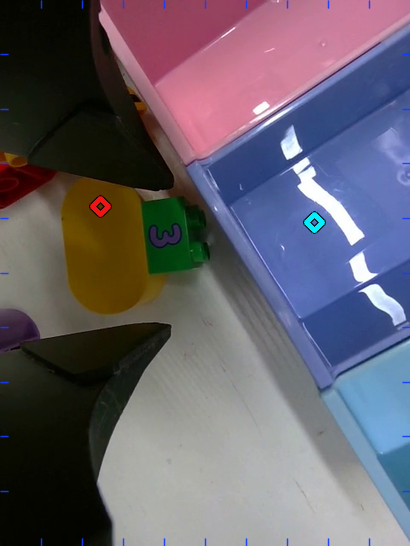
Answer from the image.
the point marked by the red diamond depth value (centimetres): 15
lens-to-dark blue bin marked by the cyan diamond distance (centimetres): 16
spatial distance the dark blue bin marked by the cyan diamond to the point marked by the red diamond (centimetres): 10
